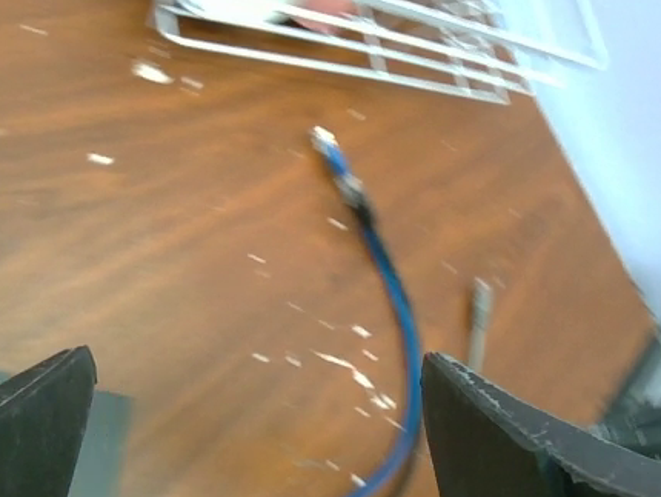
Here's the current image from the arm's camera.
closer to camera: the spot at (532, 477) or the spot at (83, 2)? the spot at (532, 477)
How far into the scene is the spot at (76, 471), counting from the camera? 276 mm
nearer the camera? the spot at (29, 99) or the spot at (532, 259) the spot at (29, 99)
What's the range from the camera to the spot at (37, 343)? 306 mm
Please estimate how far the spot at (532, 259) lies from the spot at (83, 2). 460 mm
